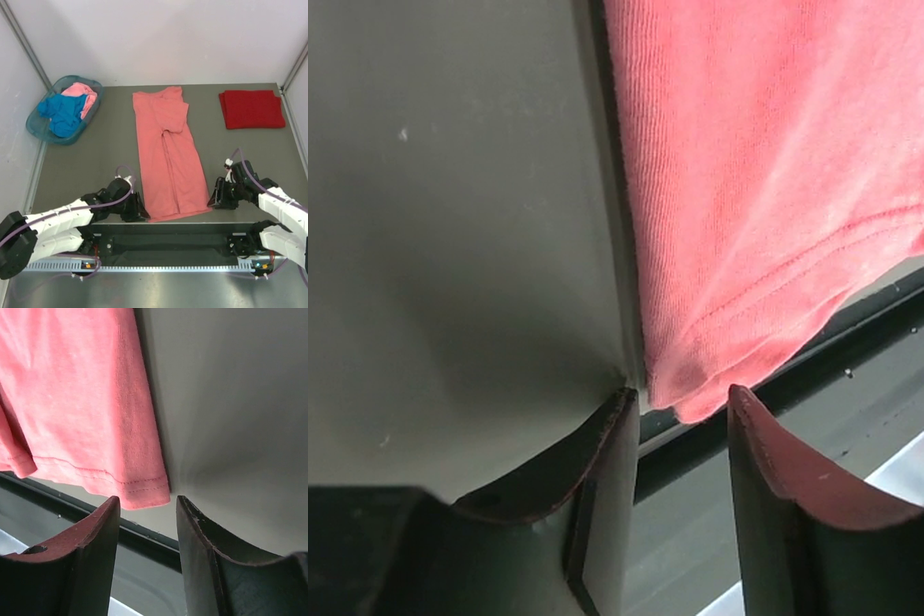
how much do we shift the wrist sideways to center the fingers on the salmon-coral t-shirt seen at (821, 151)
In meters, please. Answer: right: 0.036
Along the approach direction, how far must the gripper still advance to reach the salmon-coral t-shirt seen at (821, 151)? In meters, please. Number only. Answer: 0.042
